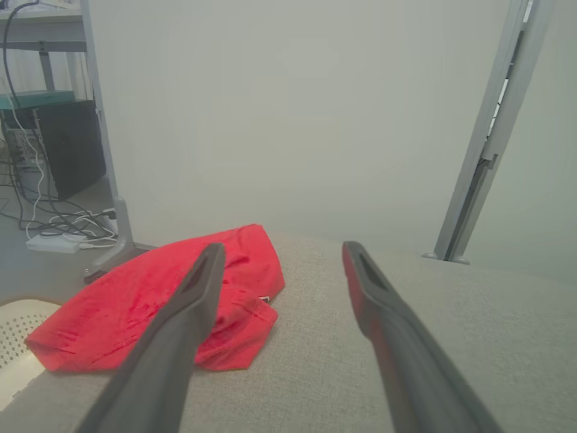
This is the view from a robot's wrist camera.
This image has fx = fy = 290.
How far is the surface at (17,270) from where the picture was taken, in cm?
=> Roughly 96.8 centimeters from the viewpoint.
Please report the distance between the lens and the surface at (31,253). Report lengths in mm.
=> 1065 millimeters or so.
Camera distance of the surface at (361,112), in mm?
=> The camera is 686 millimeters from the surface at (361,112).
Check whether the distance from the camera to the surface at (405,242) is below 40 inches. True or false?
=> True.
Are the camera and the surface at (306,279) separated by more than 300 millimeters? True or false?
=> True.
